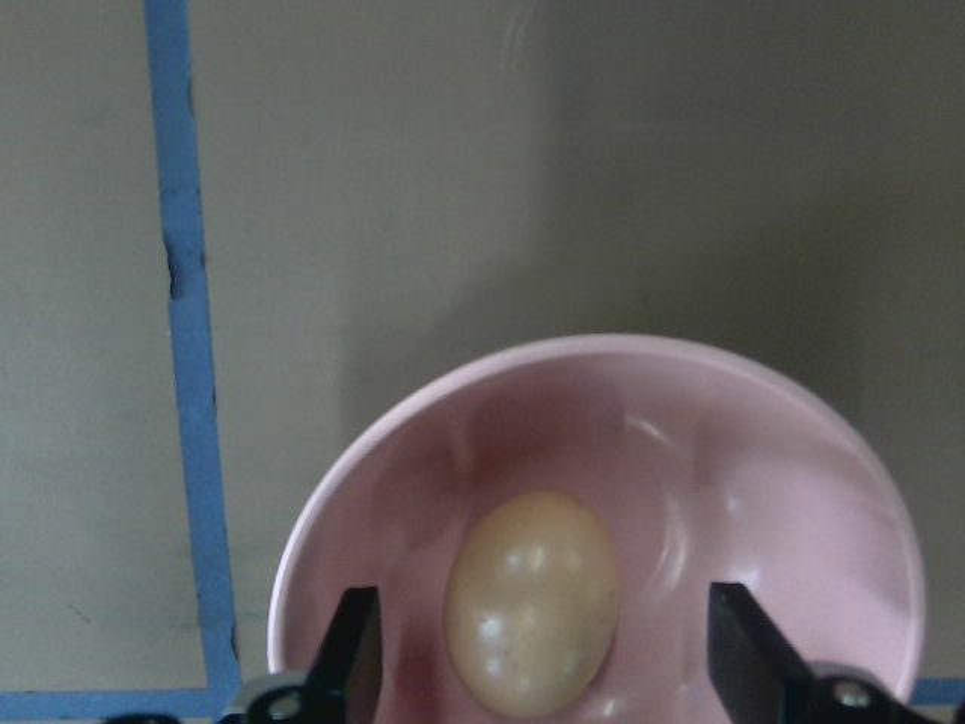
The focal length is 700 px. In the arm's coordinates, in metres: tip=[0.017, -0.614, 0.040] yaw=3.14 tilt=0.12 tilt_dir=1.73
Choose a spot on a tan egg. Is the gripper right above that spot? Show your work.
Tan egg: pixel (534, 579)
Going straight down, the gripper lands at: (538, 604)
Offset right in the image ~ 0.000 m
Offset up in the image ~ 0.006 m
Image right, in the arm's axes = (cos(yaw), sin(yaw)) = (cos(3.14), sin(3.14)) = (-1.000, 0.002)
Image up, in the arm's axes = (-sin(yaw), cos(yaw)) = (-0.002, -1.000)
Move = offset right * image right + offset up * image up = 0.000 * (-1.000, 0.002) + 0.006 * (-0.002, -1.000) = (0.000, -0.006) m
Target = tip + move = (0.017, -0.614) + (0.000, -0.006) = (0.017, -0.620) m
Distance to move = sqrt(0.000**2 + (-0.006)**2) = 0.006 m
Lined up (within 0.02 m)? 0.006 < 0.02, so yes
